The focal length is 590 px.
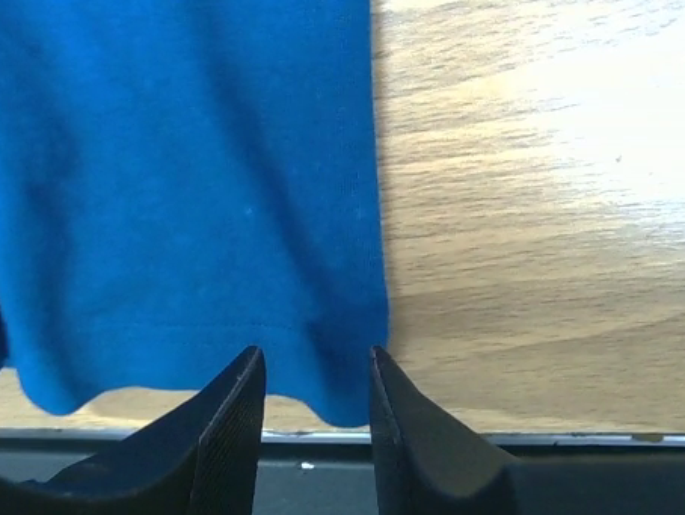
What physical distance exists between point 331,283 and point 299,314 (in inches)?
0.53

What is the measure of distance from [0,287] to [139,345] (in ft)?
0.14

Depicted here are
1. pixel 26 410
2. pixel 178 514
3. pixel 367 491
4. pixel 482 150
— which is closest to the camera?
pixel 178 514

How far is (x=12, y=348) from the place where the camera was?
7.17 inches

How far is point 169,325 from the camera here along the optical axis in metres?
0.18

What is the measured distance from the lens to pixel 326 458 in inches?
7.72

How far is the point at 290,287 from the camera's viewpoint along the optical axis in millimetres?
166

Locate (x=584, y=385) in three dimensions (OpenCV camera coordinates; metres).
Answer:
(0.069, 0.036, 0.167)

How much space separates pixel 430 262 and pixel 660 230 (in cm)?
5.7

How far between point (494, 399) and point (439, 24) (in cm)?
10.4

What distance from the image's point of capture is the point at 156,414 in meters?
0.21

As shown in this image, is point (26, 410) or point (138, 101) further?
point (26, 410)

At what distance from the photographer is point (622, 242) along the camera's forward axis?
0.492 ft

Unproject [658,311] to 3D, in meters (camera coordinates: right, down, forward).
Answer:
(0.083, 0.014, 0.154)

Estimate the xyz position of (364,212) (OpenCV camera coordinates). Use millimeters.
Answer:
(6, -12, 156)

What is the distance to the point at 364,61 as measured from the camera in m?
0.14

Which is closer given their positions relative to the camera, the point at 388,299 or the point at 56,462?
the point at 388,299

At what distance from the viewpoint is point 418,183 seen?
0.508 feet

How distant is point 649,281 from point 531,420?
0.174ft

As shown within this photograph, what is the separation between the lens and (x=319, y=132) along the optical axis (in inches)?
5.90

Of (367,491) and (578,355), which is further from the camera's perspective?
(367,491)

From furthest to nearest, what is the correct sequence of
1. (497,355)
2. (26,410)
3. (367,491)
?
(26,410) → (367,491) → (497,355)

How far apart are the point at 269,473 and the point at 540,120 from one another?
0.14m
